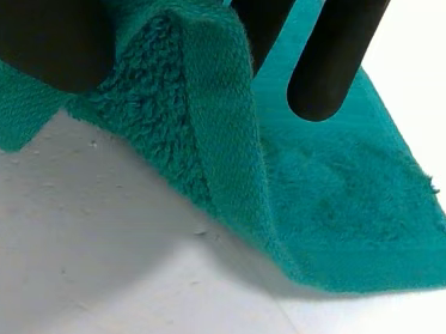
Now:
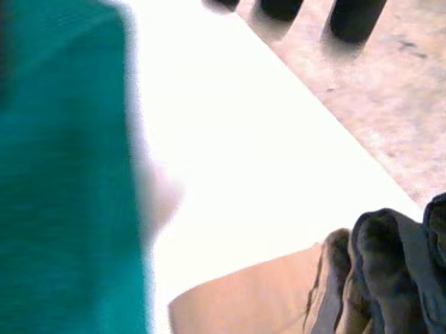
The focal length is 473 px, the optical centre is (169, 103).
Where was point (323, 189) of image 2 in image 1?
out of view
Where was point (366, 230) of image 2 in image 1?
out of view
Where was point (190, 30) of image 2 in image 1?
out of view
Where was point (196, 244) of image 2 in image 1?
out of view
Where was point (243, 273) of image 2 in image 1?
out of view
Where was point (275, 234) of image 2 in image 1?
out of view
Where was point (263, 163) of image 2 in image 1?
out of view
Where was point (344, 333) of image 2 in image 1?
out of view
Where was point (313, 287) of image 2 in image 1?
out of view
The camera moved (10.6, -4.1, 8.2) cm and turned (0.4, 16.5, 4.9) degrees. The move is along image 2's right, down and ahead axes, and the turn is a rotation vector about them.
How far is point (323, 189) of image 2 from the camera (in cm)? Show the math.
Same point in image 1: out of view, so can't triangulate
Depth by eye ≈ 38.4 cm
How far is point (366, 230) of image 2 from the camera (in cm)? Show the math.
Same point in image 1: out of view, so can't triangulate
Depth by eye ≈ 26.0 cm
